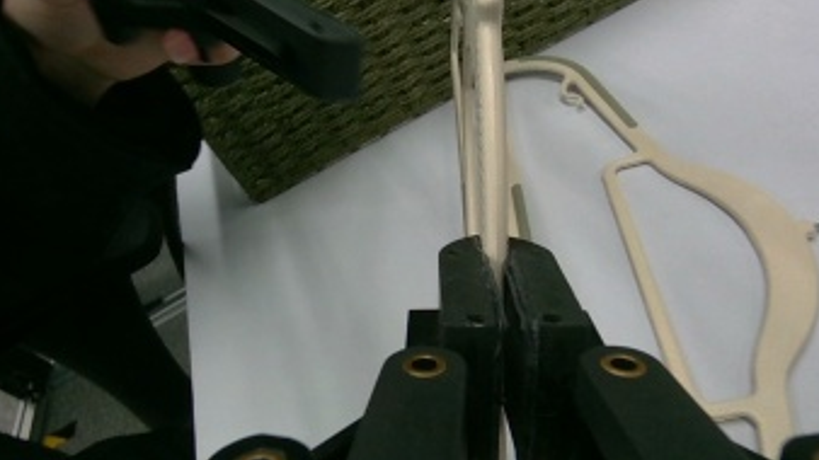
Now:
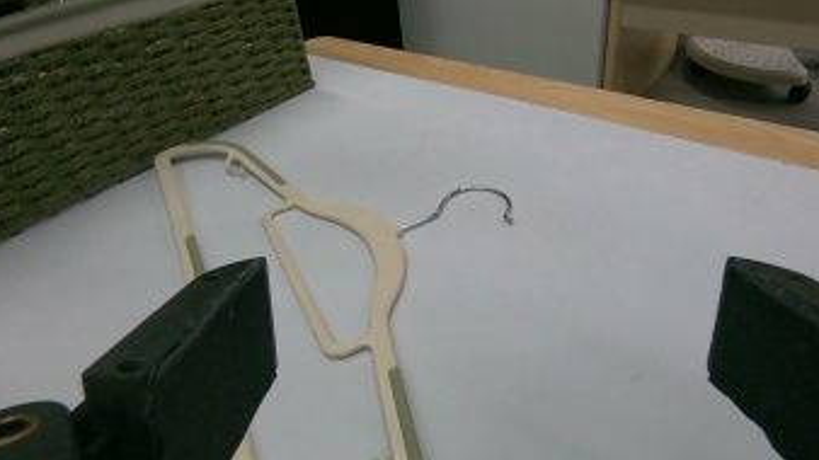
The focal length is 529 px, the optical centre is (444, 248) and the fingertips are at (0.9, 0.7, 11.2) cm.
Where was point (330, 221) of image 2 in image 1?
[698, 194]
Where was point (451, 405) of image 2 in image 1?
out of view
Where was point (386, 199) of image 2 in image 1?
[789, 171]
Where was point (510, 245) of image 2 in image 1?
out of view
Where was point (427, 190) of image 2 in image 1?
out of view
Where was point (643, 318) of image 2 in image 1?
out of view
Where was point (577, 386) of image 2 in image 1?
out of view
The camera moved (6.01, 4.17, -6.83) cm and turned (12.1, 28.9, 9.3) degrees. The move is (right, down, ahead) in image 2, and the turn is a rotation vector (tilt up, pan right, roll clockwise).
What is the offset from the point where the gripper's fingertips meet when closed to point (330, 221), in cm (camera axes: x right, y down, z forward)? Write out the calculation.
In image 1: (698, 194)
Lens distortion: small
Without the rotation = (698, 194) rotated by (-12.1, -28.9, -9.3) degrees = (412, 292)
Parallax in x = 412 - 330 = 82 px
Pixels from centre = 412 - 444 = -32 px
Depth = (focal length * move right - pixels from centre * move ahead) / parallax = (529 * 6.01 - (-32) * (-6.83)) / 82 = (3179.29 - 218.56) / 82 = 2960.73 / 82 = 36.1 cm
Right of the camera = (x - centre x) * depth / focal length = (330 - 444) * 36.1 / 529 = -7.8 cm
Down from the camera = (y - centre y) * depth / focal length = (221 - 248) * 36.1 / 529 = -1.8 cm
From the fingertips = (right, down, depth) - fingertips = (-7.8, -1.8, 36.1) - (0.9, 0.7, 11.2) = (-8.7, -2.5, 24.9) cm
Between the fingers? no
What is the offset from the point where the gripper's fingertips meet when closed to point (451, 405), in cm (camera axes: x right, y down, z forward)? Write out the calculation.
In image 1: out of view, so can't triangulate
Estimated depth: about 24.1 cm
Right of the camera = (x - centre x) * depth / focal length = (451 - 444) * 24.1 / 529 = 0.3 cm
Down from the camera = (y - centre y) * depth / focal length = (405 - 248) * 24.1 / 529 = 7.2 cm
From the fingertips = (right, down, depth) - fingertips = (0.3, 7.2, 24.1) - (0.9, 0.7, 11.2) = (-0.6, 6.5, 12.9) cm
Between the fingers? no
